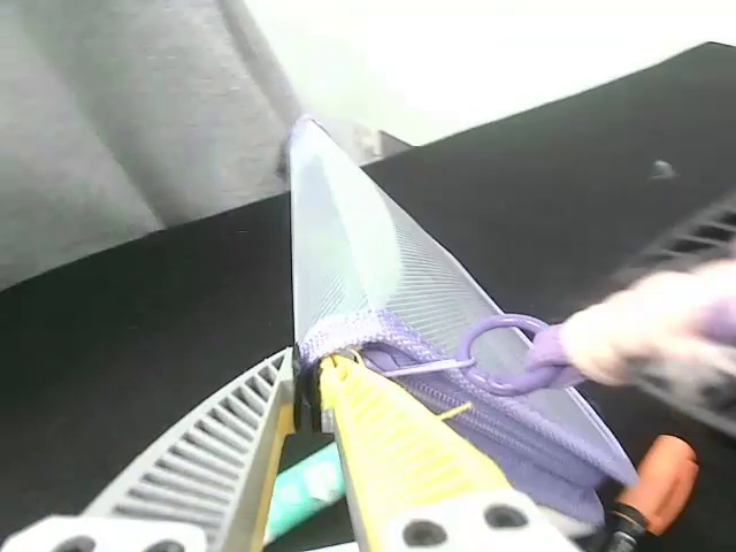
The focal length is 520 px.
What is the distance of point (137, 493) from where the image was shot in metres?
0.080

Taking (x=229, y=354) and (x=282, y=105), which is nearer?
(x=229, y=354)

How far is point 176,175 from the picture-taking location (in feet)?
1.609

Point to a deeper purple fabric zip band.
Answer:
(483,413)

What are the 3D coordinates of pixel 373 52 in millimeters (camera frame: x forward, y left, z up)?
(1190, -42, 494)

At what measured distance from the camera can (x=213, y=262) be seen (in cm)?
40.8

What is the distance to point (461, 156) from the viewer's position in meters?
0.492

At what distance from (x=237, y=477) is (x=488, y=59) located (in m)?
1.044

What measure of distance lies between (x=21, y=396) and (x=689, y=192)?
18.54 inches

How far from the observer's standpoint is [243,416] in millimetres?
106

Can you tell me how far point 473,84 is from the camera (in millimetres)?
1048

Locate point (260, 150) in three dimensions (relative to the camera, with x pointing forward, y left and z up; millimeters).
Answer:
(520, 94, 119)

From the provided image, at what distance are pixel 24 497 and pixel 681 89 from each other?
2.121 ft

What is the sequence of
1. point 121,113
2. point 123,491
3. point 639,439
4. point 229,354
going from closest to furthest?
point 123,491 → point 639,439 → point 229,354 → point 121,113

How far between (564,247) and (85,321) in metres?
0.337

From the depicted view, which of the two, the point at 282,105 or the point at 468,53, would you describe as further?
the point at 468,53

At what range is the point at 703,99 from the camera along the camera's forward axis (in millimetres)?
508

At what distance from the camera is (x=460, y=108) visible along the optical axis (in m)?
1.103
